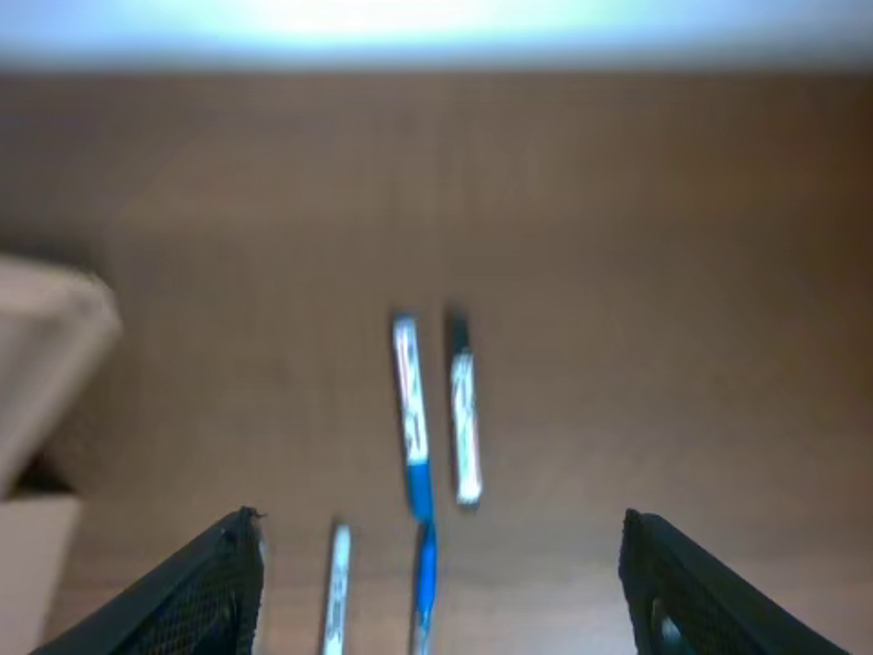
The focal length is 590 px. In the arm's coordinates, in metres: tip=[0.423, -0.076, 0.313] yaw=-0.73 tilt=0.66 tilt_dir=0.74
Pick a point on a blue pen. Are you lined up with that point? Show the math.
Blue pen: at (421, 492)
Where the gripper would land, going straight down: (409, 481)
Gap right in the image: about 0.007 m
Gap up in the image: about -0.007 m
Image right, in the arm's axes = (cos(yaw), sin(yaw)) = (cos(-0.73), sin(-0.73)) = (0.745, -0.667)
Image up, in the arm's axes = (-sin(yaw), cos(yaw)) = (0.667, 0.745)
Move = gap right * image right + gap up * image up = 0.007 * (0.745, -0.667) + (-0.007) * (0.667, 0.745) = (0.001, -0.010) m
New position = tip + move = (0.423, -0.076) + (0.001, -0.010) = (0.424, -0.086) m
Length of the move = sqrt(0.001^2 + (-0.010)^2) = 0.010 m
Lined up (within 0.02 m)? 0.010 < 0.02, so yes
